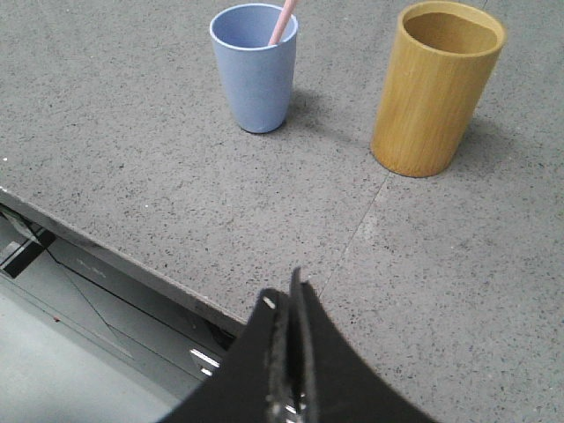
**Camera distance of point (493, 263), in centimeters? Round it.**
It's about 35 cm away.

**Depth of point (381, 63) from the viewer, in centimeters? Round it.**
Roughly 53 cm from the viewpoint.

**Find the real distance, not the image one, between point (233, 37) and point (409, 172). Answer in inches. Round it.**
Somewhere around 8 in.

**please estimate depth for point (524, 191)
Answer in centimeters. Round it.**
Point (524, 191) sits about 40 cm away.

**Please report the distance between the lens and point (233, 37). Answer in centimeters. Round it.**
Roughly 42 cm.

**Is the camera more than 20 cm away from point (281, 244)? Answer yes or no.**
Yes.

